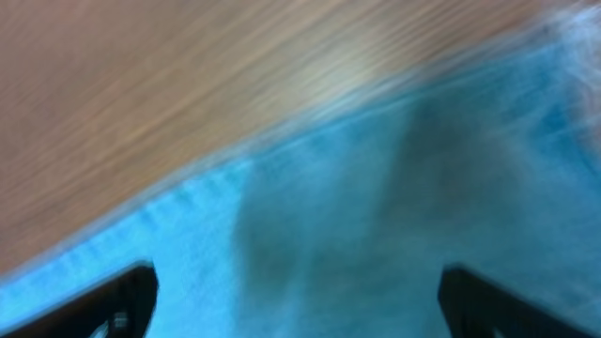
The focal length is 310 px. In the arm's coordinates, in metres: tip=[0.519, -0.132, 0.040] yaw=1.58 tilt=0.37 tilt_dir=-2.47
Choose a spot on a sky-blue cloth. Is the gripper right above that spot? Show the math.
Sky-blue cloth: at (301, 240)
Going straight down, the gripper lands at: (320, 233)
Gap right in the image ≈ -0.008 m
Gap up in the image ≈ -0.005 m
Image right, in the arm's axes = (cos(yaw), sin(yaw)) = (cos(1.58), sin(1.58)) = (-0.009, 1.000)
Image up, in the arm's axes = (-sin(yaw), cos(yaw)) = (-1.000, -0.009)
Move = gap right × image right + gap up × image up = -0.008 × (-0.009, 1.000) + (-0.005) × (-1.000, -0.009) = (0.005, -0.008) m
Goal = tip + move = (0.519, -0.132) + (0.005, -0.008) = (0.524, -0.140) m
Length of the move = √(0.005² + (-0.008)²) = 0.009 m
Lined up (within 0.02 m)? 0.009 < 0.02, so yes
